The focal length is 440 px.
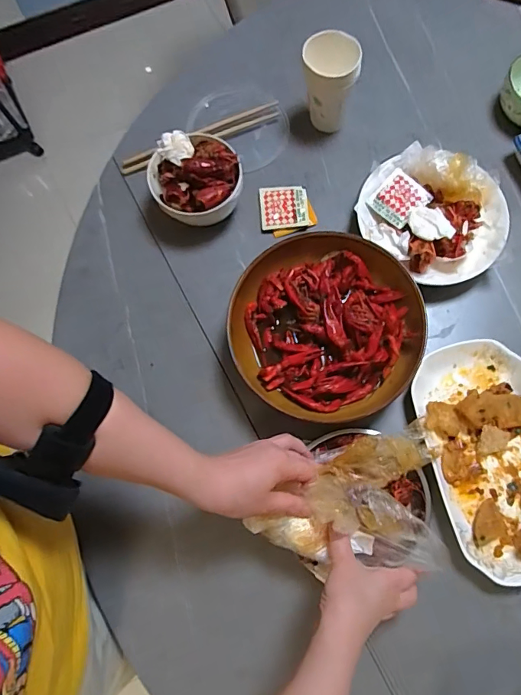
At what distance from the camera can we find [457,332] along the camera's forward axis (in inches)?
21.85

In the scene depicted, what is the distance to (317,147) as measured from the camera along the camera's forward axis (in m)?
0.67

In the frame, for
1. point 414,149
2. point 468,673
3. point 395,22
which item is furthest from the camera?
point 395,22

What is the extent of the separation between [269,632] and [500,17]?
38.37 inches

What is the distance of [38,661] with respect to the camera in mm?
365

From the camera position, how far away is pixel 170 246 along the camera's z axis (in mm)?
643

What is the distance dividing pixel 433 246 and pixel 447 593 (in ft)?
1.39

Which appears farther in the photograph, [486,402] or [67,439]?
[486,402]

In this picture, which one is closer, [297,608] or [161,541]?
[297,608]

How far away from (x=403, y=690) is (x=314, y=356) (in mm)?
395

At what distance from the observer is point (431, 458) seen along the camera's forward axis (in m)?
0.47

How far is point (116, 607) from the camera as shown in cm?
52.0

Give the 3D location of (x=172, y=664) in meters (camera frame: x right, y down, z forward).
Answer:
(-0.092, 0.349, 0.485)

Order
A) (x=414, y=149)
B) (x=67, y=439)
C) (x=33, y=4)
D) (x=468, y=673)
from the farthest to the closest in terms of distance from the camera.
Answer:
(x=33, y=4) > (x=414, y=149) > (x=468, y=673) > (x=67, y=439)

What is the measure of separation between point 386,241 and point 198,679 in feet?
1.82

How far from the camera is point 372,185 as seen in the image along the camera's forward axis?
604 mm

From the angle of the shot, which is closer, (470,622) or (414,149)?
(470,622)

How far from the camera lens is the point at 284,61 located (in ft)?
2.36

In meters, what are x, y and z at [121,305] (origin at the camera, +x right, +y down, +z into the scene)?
(-0.175, -0.053, 0.621)

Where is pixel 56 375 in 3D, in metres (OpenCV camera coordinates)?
(-0.138, 0.021, 0.333)

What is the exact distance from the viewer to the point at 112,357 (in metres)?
0.60

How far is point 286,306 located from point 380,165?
24.4 centimetres

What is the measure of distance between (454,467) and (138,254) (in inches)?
19.64
